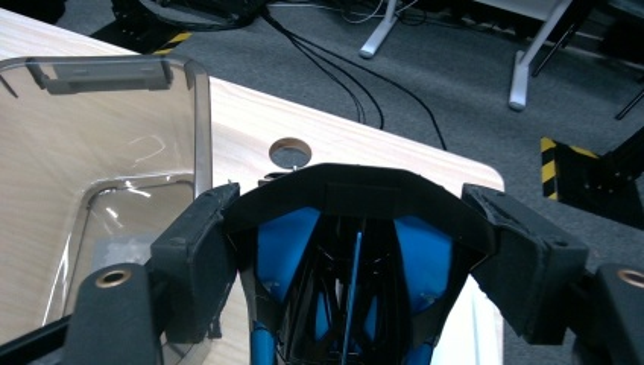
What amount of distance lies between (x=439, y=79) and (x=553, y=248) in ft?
5.569

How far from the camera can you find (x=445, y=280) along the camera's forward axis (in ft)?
0.268

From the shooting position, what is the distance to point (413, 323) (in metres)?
0.084

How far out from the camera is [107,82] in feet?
0.874

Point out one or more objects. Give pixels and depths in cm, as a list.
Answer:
- bin [114,152]: 32.8 cm

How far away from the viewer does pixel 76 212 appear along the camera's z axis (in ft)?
1.032

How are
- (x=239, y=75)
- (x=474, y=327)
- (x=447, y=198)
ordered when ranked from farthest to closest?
(x=239, y=75), (x=474, y=327), (x=447, y=198)

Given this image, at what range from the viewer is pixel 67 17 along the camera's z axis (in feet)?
5.092

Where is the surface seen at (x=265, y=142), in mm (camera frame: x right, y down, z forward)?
(-66, -49, 394)

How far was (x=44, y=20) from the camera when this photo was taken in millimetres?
1261

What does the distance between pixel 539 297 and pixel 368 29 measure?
6.432ft

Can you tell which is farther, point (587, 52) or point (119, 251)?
point (587, 52)

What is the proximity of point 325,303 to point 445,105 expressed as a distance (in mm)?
1546

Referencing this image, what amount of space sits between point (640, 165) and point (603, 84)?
0.845 meters

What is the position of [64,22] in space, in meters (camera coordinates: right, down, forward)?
(-1.195, -0.753, 1.528)

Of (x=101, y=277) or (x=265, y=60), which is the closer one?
(x=101, y=277)

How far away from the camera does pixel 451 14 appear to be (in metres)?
1.953

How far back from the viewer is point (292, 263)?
0.084m
